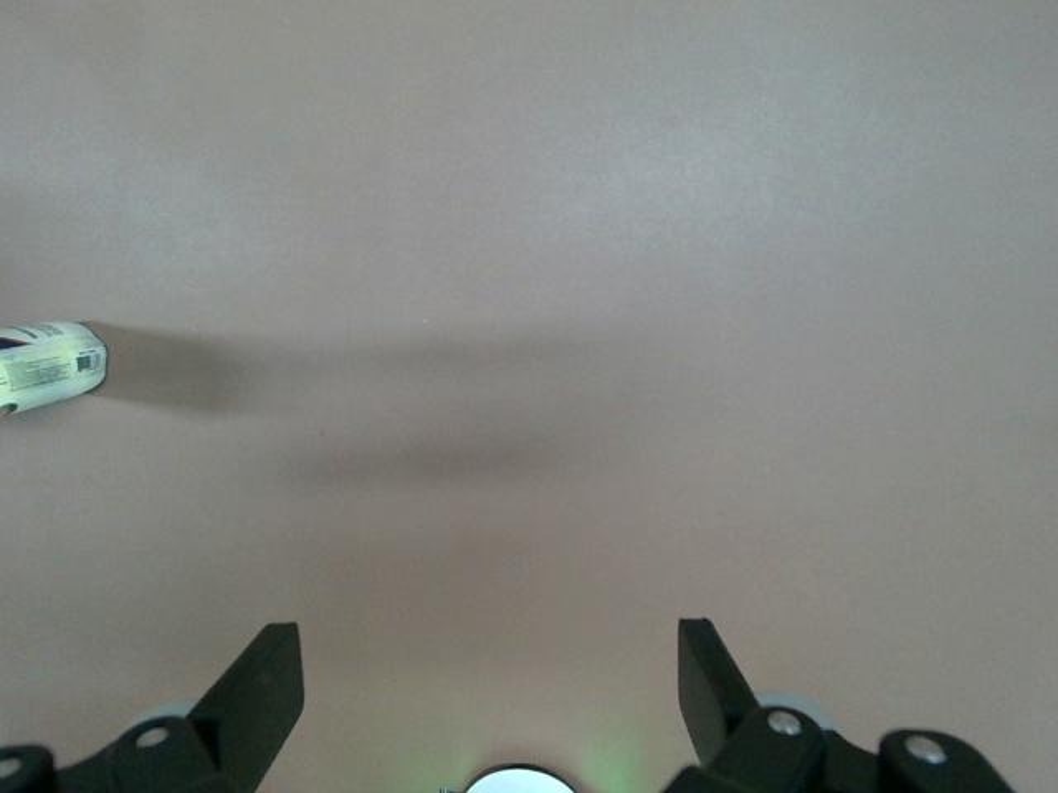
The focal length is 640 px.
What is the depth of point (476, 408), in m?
0.611
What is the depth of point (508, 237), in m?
0.572
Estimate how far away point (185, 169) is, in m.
0.581
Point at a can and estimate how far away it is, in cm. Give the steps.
Position in the image: (53, 362)
Endpoints: (53, 322), (53, 402)
Size in pixels = 402 - 322 = 80 px
Actual size ≈ 7.4 cm
Distance = focal length · actual size / size in pixels = 640 · 7.4 / 80 = 59.2 cm
